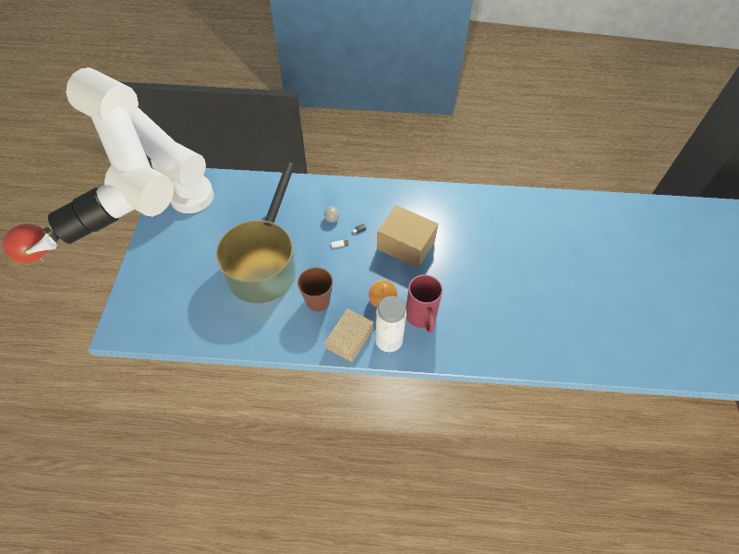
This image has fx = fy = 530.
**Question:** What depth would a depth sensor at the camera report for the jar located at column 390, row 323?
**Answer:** 41.4 inches or so.

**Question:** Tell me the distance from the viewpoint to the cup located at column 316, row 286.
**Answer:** Close to 48.2 inches.

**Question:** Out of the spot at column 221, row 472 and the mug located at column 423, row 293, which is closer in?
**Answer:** the mug located at column 423, row 293

